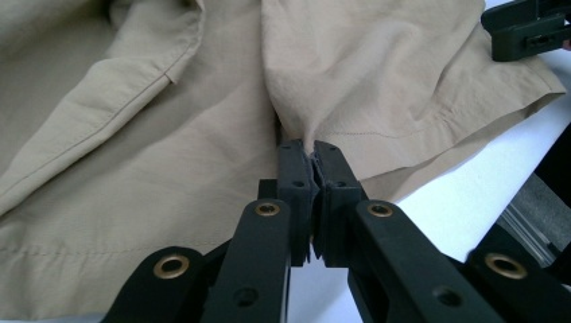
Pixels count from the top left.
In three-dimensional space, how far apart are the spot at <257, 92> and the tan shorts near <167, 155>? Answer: roughly 5.9 centimeters
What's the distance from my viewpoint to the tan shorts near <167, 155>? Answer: roughly 13.6 centimeters
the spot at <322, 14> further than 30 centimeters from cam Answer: no
